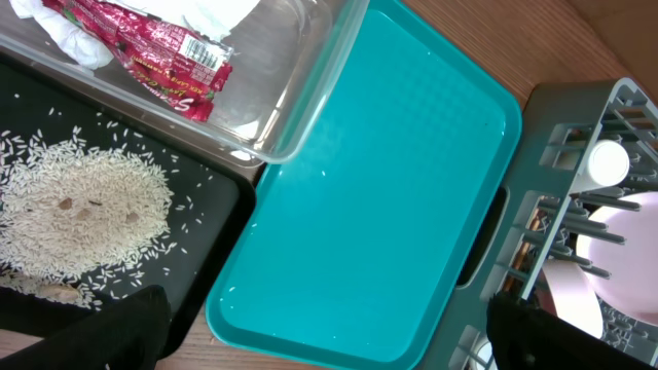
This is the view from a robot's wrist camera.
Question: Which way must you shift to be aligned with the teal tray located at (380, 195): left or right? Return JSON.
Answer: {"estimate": "right"}

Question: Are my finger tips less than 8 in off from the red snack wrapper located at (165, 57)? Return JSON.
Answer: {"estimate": false}

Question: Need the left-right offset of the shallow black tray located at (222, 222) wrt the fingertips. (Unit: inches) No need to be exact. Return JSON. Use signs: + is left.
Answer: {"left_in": 4}

